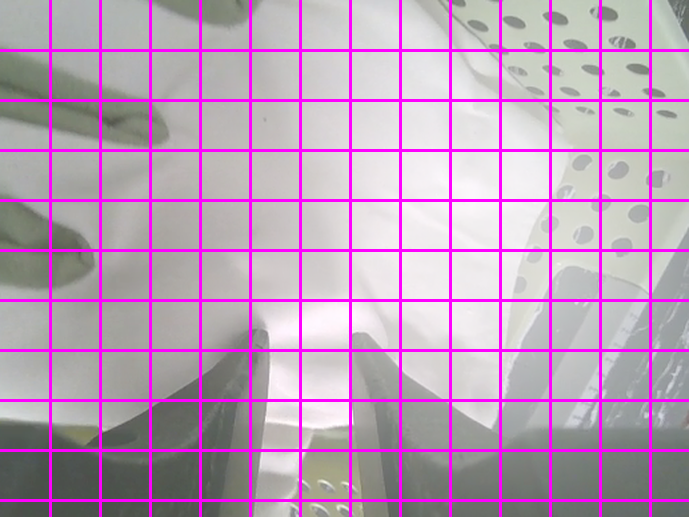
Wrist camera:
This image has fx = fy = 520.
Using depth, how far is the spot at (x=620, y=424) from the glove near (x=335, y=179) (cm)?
42.7

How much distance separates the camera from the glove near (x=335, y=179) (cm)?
15.5

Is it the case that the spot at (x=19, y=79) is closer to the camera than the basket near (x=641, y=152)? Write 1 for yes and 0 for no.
1

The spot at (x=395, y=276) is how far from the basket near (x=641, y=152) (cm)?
11.7

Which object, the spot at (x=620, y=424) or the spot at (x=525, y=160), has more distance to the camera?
spot at (x=620, y=424)

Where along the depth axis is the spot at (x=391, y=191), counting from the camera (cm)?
17.0

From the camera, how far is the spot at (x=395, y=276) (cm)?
17.9

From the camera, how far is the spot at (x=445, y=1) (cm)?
18.4

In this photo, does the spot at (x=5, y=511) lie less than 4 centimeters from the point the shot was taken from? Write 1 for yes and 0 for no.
1

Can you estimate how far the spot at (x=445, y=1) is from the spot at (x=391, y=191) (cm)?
7.1

